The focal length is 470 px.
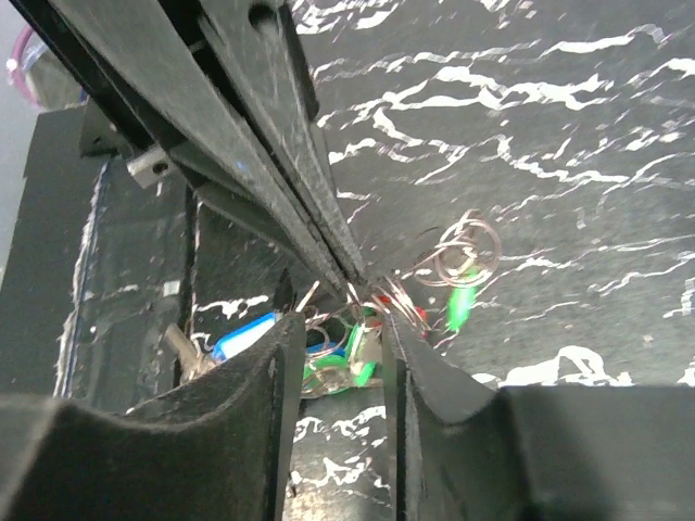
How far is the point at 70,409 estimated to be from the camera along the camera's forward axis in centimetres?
4.1

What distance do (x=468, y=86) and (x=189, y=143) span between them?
23.1 cm

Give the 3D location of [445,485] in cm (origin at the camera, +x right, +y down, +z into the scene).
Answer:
(1.3, 2.9, 6.0)

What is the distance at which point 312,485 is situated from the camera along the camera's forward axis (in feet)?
0.739

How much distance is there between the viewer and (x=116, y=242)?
311 millimetres

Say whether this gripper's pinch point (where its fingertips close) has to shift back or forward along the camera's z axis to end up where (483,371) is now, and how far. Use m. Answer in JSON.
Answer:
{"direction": "forward", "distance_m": 0.089}

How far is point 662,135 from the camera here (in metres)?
0.288

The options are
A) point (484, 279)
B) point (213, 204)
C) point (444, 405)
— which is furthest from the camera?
point (484, 279)

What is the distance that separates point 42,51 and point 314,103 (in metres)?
0.354

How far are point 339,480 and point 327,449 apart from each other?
0.015 meters

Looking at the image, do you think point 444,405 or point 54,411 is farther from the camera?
point 444,405

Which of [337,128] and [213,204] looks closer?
[213,204]

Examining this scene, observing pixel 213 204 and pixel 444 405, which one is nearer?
pixel 444 405

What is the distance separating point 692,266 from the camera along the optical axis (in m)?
0.247

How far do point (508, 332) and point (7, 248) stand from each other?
0.323m

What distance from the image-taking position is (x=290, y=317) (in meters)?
0.141

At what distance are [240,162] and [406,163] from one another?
190 millimetres

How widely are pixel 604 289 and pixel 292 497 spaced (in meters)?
0.194

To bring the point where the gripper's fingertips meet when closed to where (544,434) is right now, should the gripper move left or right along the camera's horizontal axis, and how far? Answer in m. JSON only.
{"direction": "right", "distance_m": 0.017}

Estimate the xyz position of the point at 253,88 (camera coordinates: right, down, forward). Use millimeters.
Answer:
(-25, -46, 128)

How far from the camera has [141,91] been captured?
12.2 cm

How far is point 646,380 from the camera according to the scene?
0.225 m

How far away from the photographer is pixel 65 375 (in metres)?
0.270

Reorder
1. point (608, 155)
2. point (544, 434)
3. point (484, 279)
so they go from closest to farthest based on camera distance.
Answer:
point (544, 434), point (484, 279), point (608, 155)

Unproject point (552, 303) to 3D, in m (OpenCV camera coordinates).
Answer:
(0.111, 0.023, 0.249)

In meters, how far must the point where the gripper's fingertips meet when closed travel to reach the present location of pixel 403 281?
0.124

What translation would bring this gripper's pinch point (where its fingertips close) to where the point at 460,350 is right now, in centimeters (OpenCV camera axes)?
(6.2, 2.8, 9.6)
